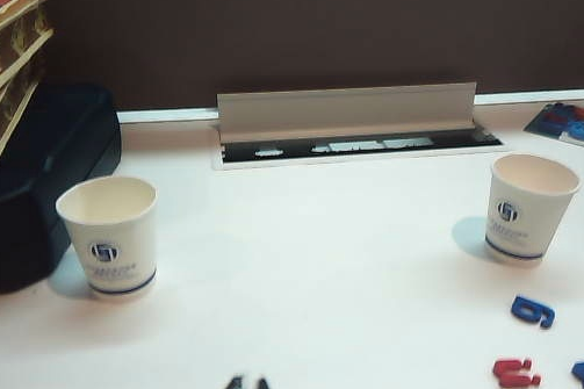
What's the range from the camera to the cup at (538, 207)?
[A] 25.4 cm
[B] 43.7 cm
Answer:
B
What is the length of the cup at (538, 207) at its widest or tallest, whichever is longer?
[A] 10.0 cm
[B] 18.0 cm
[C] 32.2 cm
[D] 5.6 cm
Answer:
A
